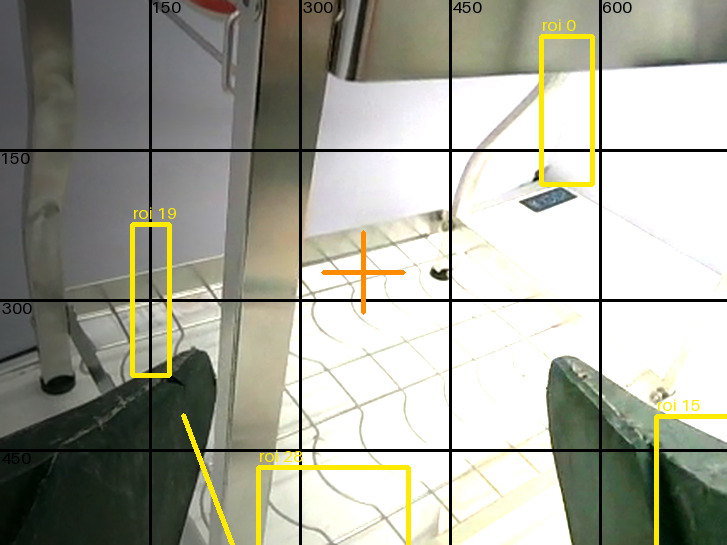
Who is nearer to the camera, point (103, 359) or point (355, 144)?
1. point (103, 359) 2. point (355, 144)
1
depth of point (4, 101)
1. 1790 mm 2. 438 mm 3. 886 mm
2
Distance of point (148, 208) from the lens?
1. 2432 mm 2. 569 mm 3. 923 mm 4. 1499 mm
2
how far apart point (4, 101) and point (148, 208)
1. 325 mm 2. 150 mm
2
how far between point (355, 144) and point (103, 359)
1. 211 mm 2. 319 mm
2
